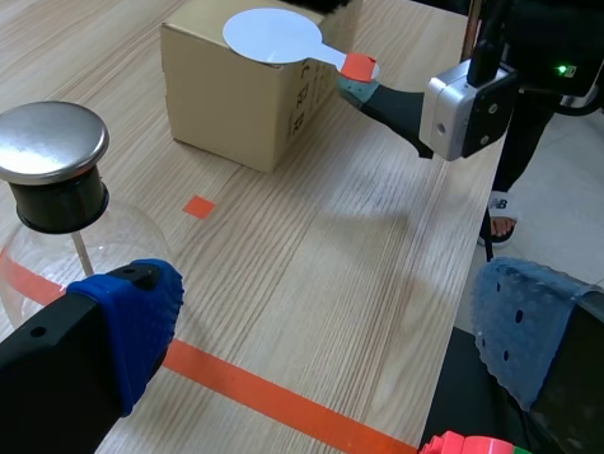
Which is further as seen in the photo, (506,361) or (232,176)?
(232,176)

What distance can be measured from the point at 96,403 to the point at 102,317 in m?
0.02

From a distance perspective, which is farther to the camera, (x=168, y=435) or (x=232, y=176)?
(x=232, y=176)

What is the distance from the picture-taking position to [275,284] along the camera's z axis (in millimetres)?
343

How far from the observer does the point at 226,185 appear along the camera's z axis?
0.40 meters

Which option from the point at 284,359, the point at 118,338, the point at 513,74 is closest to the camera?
the point at 118,338

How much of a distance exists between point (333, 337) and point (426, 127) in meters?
0.14

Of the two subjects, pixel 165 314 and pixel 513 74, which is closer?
pixel 165 314

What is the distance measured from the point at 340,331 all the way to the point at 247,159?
16.4 centimetres

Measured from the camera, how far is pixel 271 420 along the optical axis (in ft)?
0.93

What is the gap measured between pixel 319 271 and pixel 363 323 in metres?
0.05

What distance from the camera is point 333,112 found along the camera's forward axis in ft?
1.54

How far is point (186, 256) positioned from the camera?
0.35m

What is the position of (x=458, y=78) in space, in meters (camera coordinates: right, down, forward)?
(0.078, -0.074, 0.257)

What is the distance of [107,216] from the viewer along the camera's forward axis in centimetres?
23.4

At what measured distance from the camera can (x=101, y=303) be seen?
0.305 ft

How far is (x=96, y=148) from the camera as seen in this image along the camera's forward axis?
199 millimetres

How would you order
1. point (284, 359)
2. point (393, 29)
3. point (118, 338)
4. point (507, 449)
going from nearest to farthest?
point (118, 338) → point (507, 449) → point (284, 359) → point (393, 29)

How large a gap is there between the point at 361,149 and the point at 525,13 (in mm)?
175

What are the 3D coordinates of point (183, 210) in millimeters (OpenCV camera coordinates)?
(-90, -12, 379)

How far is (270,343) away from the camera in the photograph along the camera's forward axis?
12.36 inches

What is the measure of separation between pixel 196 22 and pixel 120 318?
1.013ft

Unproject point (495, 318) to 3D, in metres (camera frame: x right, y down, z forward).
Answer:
(0.044, 0.021, 0.114)
